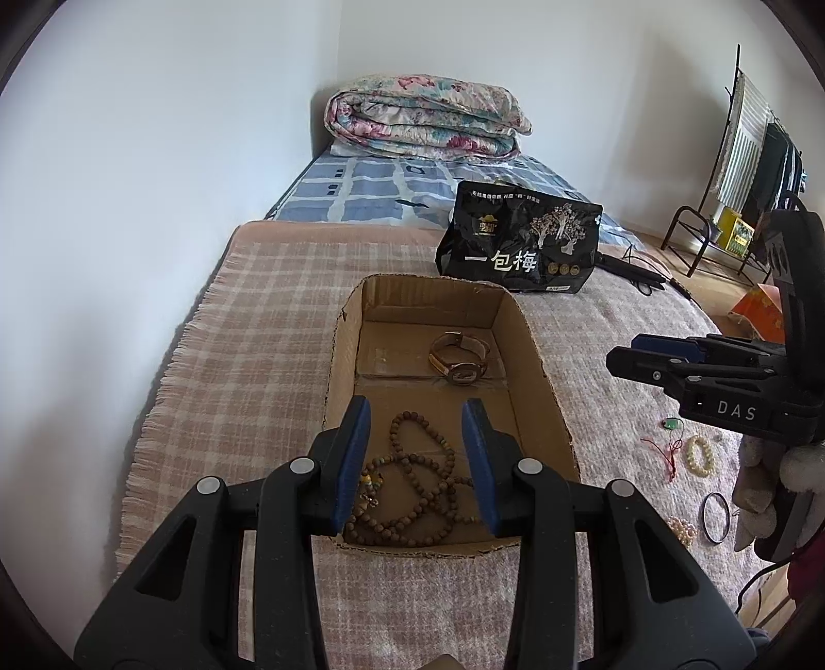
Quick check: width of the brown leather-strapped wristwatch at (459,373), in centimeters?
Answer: About 6.1 cm.
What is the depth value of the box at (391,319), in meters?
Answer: Somewhere near 0.361 m.
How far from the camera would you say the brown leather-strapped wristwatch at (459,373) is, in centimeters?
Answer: The camera is 29.9 cm from the brown leather-strapped wristwatch at (459,373).
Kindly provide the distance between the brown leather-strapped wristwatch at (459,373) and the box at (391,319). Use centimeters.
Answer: Roughly 10.7 cm in a straight line.
